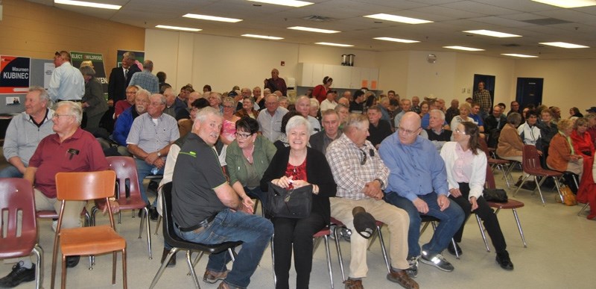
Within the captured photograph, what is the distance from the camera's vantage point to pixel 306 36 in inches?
557

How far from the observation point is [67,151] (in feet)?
13.1

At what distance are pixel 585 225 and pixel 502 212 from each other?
96 centimetres

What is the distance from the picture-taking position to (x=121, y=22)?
12859mm

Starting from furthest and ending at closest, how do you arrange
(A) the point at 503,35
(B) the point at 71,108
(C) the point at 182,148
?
(A) the point at 503,35, (B) the point at 71,108, (C) the point at 182,148

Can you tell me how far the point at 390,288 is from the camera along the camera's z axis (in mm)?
4094

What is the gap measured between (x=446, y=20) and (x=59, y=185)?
753 cm

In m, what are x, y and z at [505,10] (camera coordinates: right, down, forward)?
(3.07, -1.97, 7.76)

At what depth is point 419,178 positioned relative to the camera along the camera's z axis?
458 cm

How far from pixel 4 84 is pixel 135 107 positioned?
3.14m

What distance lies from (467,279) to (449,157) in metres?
1.16

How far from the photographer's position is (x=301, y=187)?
3.67 meters

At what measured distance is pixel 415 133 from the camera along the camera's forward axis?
14.9 ft

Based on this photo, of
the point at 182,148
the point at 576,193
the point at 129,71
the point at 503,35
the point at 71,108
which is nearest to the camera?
the point at 182,148

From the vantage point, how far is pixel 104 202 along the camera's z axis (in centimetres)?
411

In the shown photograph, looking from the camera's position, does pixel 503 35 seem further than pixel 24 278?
Yes

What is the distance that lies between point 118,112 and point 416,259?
14.4 feet

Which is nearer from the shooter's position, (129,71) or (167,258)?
(167,258)

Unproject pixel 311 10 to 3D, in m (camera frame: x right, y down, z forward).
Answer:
(0.22, -2.29, 9.00)

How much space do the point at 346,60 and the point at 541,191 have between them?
10.3 meters

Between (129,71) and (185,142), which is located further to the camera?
(129,71)

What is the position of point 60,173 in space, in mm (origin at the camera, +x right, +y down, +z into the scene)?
(-1629, 199, 3598)

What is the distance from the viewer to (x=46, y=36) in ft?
33.2
